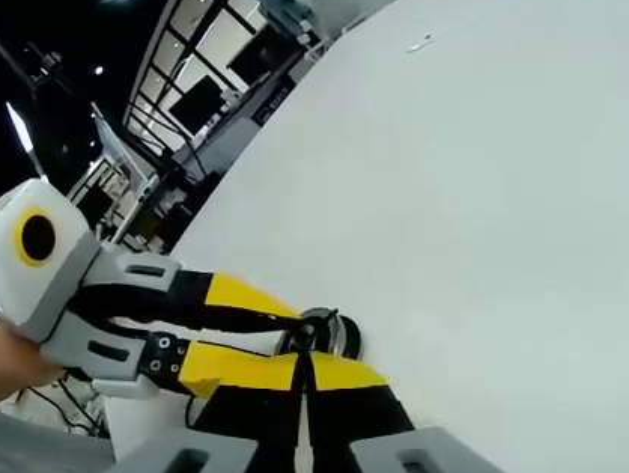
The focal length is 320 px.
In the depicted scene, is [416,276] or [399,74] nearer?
[416,276]

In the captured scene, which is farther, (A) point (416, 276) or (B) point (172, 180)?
(B) point (172, 180)

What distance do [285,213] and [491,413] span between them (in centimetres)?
25.4

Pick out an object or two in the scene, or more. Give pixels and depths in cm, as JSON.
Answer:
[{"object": "metal wheel", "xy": [321, 324], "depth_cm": 13.9}]

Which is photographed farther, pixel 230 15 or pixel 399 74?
pixel 230 15

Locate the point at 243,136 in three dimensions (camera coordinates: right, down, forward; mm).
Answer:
(-498, -697, 2111)

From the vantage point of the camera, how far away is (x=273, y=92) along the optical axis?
2.07 meters

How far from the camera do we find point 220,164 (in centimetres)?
238.7

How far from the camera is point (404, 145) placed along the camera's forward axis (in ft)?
0.74

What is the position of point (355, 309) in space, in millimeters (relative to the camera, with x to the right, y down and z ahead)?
(21, 38, 160)

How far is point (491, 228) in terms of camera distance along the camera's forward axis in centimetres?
12.8

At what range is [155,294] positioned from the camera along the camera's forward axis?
150mm

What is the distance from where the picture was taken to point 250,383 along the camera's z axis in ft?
0.27

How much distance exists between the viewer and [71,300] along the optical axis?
0.440 feet

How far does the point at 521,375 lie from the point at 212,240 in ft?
1.32

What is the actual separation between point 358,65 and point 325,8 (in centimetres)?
194.8

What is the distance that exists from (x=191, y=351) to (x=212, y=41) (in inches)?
165.82

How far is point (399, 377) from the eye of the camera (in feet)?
0.38
